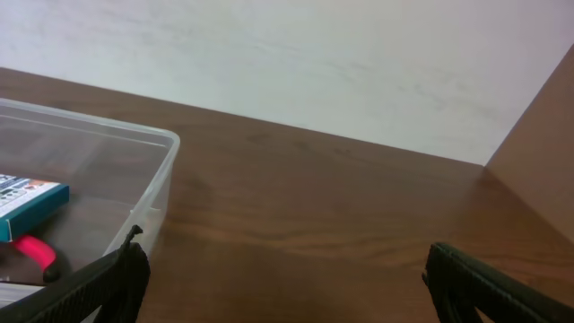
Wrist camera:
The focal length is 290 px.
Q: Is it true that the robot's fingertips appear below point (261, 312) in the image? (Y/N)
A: N.
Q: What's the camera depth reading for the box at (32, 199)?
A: Roughly 0.261 metres.
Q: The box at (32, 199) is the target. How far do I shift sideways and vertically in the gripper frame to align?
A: Left 0.229 metres, down 0.070 metres.
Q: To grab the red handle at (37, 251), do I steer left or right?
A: Left.
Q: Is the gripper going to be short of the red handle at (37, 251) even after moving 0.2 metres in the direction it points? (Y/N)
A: N.
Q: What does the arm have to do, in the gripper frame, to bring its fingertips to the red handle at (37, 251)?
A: Left 0.210 metres, down 0.101 metres, forward 0.116 metres.
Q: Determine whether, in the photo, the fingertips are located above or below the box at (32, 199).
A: Below.
